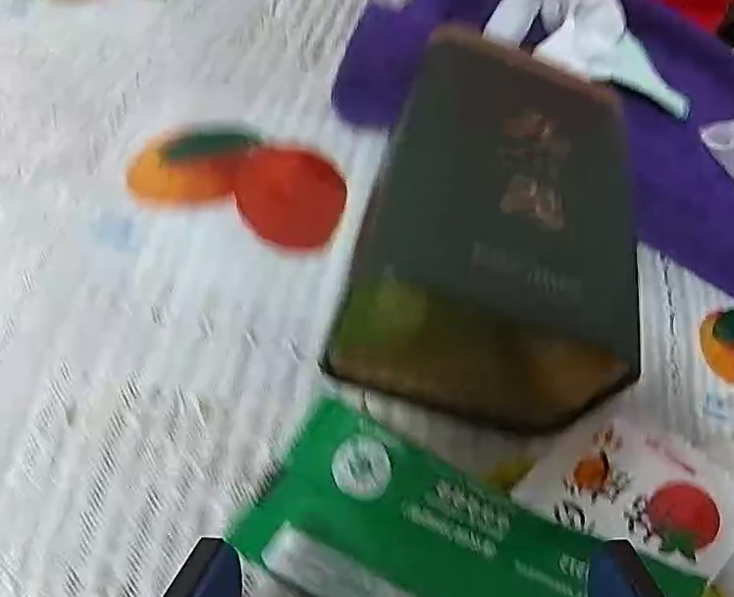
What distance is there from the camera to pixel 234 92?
24.4 centimetres

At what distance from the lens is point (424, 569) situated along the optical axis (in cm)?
14.7

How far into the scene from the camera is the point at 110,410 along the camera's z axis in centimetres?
16.6

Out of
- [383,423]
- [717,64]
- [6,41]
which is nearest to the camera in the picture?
[383,423]

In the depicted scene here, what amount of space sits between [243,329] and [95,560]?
0.084 meters

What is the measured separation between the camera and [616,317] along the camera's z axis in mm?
148

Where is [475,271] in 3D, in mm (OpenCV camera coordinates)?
(26, -7, 143)

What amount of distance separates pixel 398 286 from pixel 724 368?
18.2 cm

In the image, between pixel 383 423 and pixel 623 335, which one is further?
pixel 383 423

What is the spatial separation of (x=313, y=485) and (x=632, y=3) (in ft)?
1.220

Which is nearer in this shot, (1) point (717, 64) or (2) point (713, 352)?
(2) point (713, 352)

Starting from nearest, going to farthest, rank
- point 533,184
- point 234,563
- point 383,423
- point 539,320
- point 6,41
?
point 234,563 → point 539,320 → point 533,184 → point 383,423 → point 6,41

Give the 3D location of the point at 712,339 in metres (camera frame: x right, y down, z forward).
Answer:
(0.156, 0.014, 0.242)

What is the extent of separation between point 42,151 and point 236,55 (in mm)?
98

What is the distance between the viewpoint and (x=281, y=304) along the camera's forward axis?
0.198m

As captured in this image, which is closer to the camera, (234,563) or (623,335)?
(234,563)

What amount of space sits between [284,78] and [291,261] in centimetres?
10.0

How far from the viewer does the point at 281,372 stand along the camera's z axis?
0.608ft

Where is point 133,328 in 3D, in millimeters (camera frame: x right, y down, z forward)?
(-74, 8, 181)

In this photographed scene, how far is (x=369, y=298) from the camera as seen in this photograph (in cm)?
14.7

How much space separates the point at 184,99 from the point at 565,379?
186 millimetres

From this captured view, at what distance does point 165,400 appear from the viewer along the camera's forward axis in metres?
0.172

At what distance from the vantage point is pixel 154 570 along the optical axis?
5.68 inches
